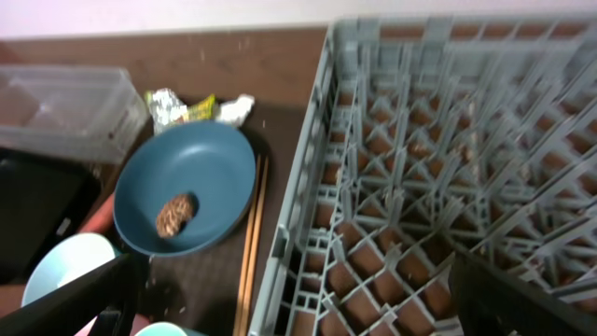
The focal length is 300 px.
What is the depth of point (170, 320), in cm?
36.1
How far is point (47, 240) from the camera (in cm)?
41.8
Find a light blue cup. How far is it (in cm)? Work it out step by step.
Position in the image: (86, 251)
Edges: (28, 281), (107, 239)
Apparent size = √((107 − 28)² + (281 − 239)²) = 89 px
Real size ≈ 10.8 cm
Depth = focal length × real size ÷ apparent size = 300 × 10.8 ÷ 89 = 36.4 cm
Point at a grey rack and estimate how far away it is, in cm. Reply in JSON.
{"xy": [481, 75], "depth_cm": 43.8}
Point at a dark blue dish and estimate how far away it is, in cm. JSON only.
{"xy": [196, 160], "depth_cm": 46.8}
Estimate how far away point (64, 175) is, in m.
0.516
